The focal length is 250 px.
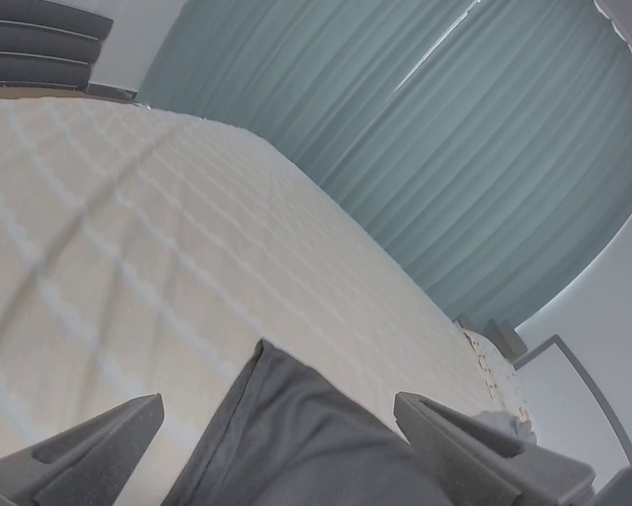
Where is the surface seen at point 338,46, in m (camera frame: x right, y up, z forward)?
(0.169, 1.214, 1.284)

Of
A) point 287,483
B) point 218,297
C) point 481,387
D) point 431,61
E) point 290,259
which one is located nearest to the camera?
point 287,483

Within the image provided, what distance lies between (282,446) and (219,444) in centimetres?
6.4

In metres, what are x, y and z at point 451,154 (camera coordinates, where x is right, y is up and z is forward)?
(0.776, 0.563, 1.345)

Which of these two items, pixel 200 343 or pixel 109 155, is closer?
pixel 200 343

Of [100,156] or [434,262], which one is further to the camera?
[434,262]

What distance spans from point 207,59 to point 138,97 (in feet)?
2.364

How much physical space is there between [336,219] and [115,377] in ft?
2.898

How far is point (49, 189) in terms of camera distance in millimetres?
187

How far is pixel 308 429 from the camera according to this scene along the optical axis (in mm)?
223

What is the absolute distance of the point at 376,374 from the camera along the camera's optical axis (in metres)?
0.398

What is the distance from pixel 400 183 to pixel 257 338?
1.398 meters

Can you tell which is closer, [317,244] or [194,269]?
[194,269]

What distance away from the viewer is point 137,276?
0.699ft

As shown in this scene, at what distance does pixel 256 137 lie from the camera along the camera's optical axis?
1.101m

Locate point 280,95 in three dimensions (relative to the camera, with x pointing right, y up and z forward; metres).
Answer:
(-0.192, 0.978, 1.439)

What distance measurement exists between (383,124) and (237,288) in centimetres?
140.9

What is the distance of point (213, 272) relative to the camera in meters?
0.299

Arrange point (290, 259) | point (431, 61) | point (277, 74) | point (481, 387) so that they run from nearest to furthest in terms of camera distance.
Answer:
point (290, 259)
point (481, 387)
point (431, 61)
point (277, 74)

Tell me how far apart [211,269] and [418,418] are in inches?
11.11

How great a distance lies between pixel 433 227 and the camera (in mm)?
1487

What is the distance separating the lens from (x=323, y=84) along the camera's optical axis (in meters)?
1.373

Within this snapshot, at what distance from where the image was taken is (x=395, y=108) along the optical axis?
1.337 metres
